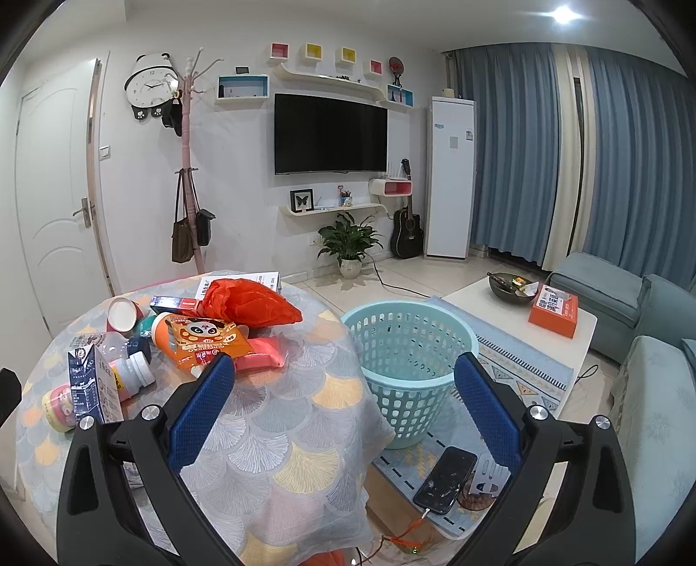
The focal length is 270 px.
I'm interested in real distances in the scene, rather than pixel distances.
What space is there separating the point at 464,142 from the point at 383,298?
5.731 ft

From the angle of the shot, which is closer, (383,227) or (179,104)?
(179,104)

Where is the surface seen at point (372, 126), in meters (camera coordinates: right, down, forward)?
(0.214, -1.385, 2.068)

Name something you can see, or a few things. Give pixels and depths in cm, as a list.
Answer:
- orange box (553,314): 83.9 cm
- white coffee table (522,322): 92.3 cm
- dark bowl (511,288): 106.3 cm
- phone (446,479): 39.8 cm
- light blue basket (411,366): 61.6 cm

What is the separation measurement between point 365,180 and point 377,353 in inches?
79.87

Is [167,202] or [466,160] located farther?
[466,160]

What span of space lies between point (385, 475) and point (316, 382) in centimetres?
34.5

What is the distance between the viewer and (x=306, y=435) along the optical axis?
0.21 metres

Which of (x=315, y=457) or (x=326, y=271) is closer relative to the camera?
(x=315, y=457)

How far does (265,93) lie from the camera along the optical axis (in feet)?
4.88

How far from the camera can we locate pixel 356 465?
7.94 inches

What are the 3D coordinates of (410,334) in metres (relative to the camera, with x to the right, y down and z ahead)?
(0.145, 0.118, 0.603)

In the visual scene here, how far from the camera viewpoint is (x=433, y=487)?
1.270ft

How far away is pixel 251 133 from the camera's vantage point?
1.60 metres

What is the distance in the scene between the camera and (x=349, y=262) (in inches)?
86.79

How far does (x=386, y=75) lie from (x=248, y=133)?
4.855 feet

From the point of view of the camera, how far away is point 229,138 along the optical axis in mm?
1534

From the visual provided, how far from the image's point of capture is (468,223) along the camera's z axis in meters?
2.52
